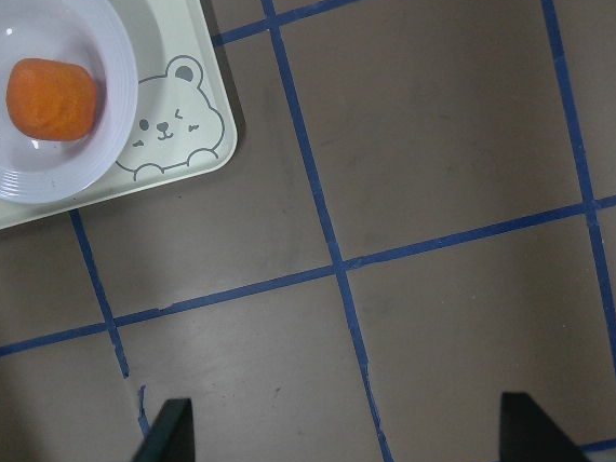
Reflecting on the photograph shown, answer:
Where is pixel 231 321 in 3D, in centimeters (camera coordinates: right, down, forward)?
(-7.7, 9.1, 50.4)

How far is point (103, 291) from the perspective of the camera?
509mm

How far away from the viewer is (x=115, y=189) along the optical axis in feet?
1.61

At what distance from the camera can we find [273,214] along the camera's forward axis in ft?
1.58

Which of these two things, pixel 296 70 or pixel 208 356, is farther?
pixel 208 356

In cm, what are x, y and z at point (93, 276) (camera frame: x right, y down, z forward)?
(-21.7, 4.6, 50.7)

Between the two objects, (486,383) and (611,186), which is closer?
(611,186)

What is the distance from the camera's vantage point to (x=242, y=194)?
48.2cm

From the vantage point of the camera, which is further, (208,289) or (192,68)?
(208,289)

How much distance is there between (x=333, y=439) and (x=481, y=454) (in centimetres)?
15.0

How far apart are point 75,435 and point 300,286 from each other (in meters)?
0.30

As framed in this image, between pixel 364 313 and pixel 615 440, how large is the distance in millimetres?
279

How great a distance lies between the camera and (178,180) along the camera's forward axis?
486 mm

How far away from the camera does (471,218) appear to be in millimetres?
468

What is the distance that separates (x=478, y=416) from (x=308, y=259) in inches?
9.13

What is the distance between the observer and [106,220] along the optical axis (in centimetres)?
49.8

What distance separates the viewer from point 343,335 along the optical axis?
49.9cm

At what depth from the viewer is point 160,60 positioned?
467mm

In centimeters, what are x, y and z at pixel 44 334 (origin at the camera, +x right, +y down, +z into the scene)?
(-27.4, 10.8, 52.3)

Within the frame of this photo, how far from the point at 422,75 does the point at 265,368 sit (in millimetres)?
323

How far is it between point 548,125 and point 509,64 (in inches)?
2.59
